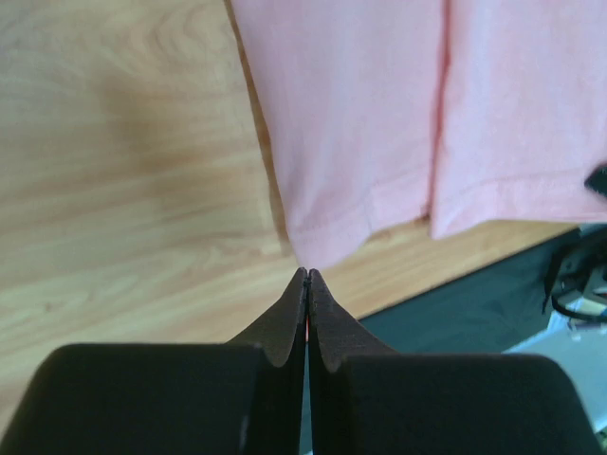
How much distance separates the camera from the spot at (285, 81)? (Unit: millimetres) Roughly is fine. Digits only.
139
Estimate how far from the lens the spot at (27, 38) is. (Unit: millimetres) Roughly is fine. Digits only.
105
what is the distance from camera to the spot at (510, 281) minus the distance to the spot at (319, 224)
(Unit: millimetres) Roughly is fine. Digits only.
108
